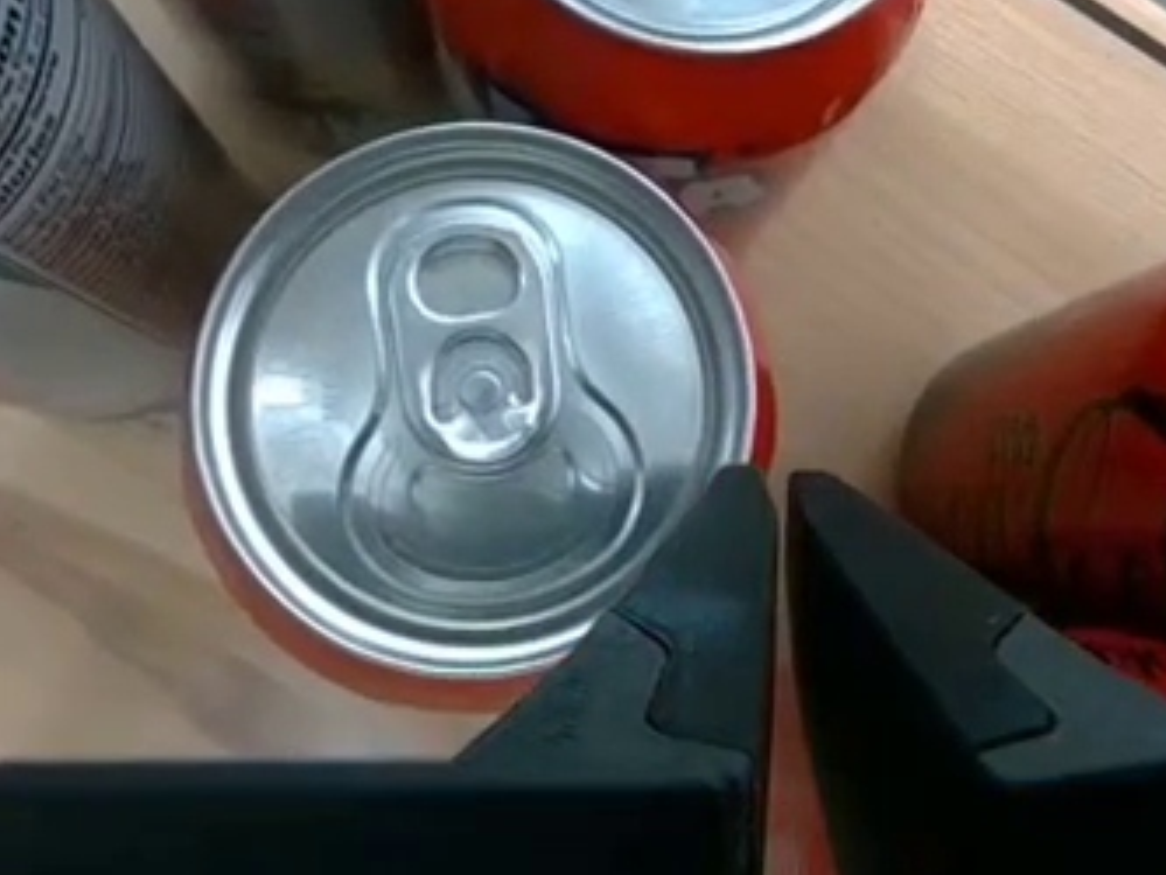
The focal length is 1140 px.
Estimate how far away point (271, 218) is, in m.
0.109
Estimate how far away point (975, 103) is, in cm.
25.5
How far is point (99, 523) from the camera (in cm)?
25.7
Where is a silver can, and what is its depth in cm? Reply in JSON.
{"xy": [477, 390], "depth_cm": 11.0}
